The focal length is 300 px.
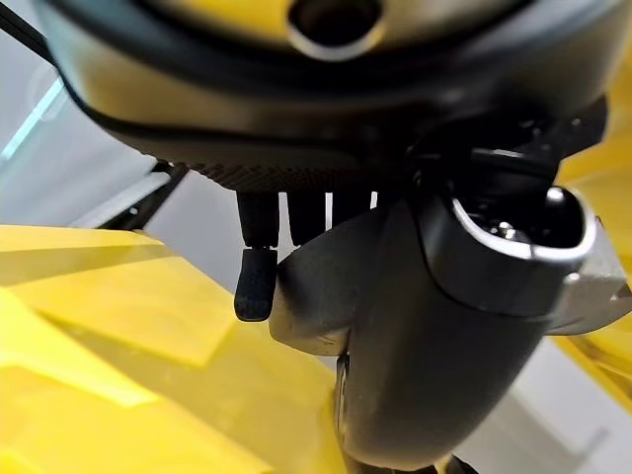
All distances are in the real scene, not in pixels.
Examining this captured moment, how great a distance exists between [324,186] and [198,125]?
35mm

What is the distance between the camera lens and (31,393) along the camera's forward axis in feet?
0.454

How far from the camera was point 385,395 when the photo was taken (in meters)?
0.072

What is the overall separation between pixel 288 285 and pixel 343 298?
0.038 meters

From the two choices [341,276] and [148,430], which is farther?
[148,430]

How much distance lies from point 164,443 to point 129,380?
45 mm

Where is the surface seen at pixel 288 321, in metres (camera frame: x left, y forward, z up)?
(0.017, 0.117, -0.028)

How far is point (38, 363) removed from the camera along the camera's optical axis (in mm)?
155

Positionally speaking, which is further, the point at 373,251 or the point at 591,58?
the point at 373,251

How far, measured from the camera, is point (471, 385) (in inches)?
2.52

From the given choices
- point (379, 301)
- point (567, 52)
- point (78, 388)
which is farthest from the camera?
point (78, 388)

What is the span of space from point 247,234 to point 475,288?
4.21 inches

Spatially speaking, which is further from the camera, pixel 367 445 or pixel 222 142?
pixel 367 445

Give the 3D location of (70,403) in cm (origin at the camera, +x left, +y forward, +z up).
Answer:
(13.0, 14.8, -7.6)

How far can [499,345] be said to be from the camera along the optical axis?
58mm

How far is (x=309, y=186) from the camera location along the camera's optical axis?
8.3 centimetres

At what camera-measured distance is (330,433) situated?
9.43 inches

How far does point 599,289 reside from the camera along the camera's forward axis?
67 mm

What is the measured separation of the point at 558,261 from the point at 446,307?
20 millimetres

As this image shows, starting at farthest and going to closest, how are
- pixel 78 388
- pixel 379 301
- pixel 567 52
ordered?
1. pixel 78 388
2. pixel 379 301
3. pixel 567 52

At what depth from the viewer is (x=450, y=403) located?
0.068 m

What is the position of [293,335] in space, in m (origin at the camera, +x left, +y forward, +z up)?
(0.014, 0.112, -0.032)
